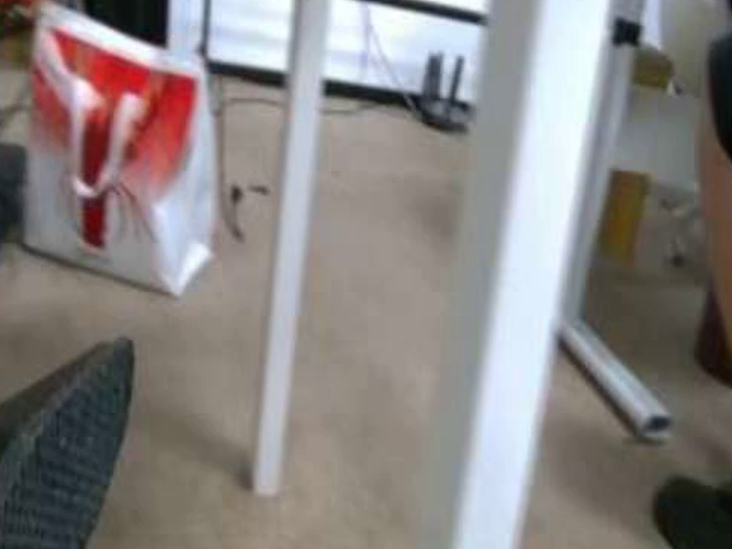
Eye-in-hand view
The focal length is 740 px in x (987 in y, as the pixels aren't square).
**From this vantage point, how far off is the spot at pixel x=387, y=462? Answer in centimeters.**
roughly 97.6cm

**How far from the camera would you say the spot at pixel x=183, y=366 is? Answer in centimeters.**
roughly 109.0cm

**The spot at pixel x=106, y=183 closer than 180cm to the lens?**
yes

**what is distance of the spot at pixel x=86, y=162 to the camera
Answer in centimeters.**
roughly 122.2cm

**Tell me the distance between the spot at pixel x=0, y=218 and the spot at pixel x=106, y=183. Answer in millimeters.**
roughly 179mm

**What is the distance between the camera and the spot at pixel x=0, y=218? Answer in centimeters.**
roughly 121.8cm

